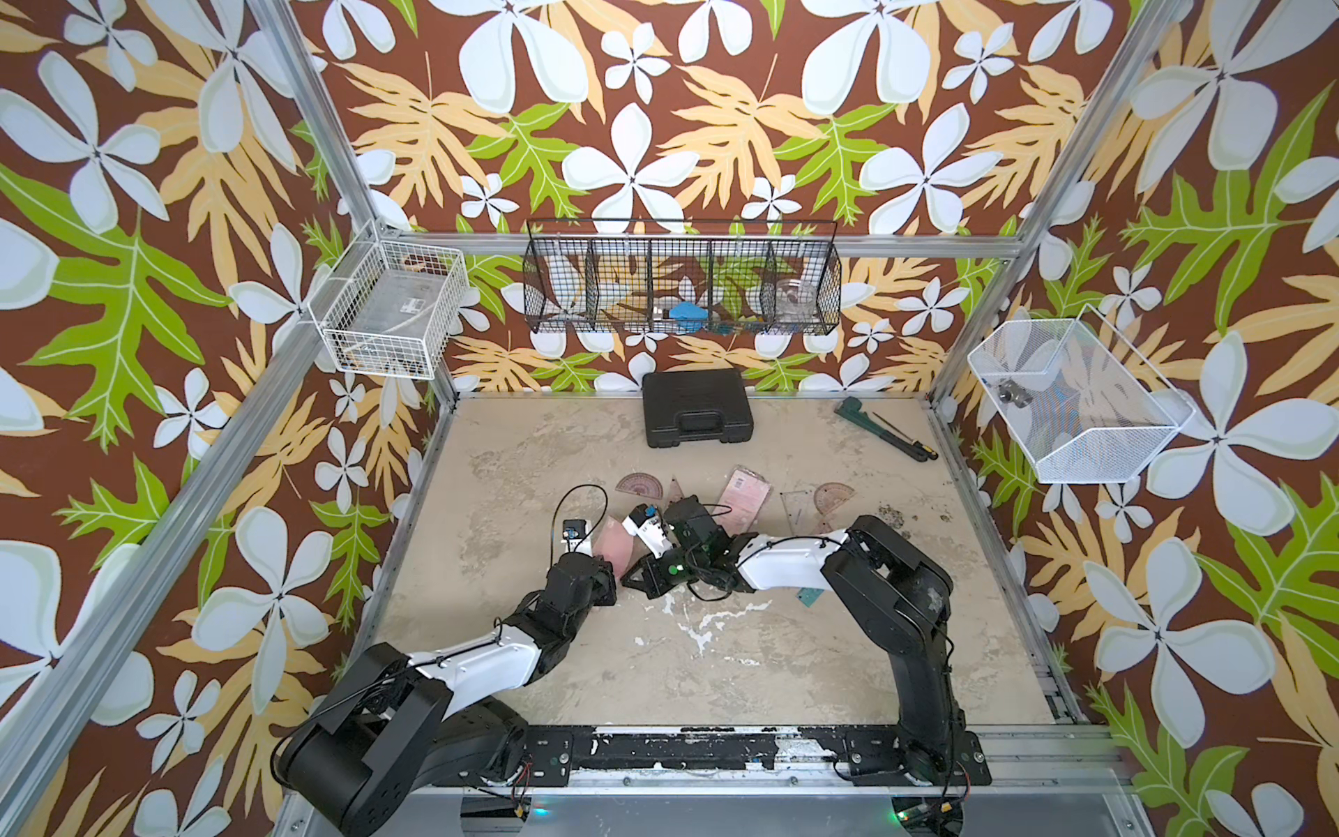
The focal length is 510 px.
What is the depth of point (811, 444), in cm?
114.1
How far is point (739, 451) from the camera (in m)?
1.131
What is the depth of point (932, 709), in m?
0.595
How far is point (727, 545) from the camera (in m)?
0.763
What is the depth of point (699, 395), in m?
1.191
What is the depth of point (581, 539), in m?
0.779
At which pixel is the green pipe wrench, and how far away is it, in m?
(849, 407), 1.195 m
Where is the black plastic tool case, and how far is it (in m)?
(678, 404), 1.171 m
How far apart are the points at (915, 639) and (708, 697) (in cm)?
41.2
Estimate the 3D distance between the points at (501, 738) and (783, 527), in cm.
60.9
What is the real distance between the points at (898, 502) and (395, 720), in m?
0.944
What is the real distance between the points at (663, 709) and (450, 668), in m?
0.420
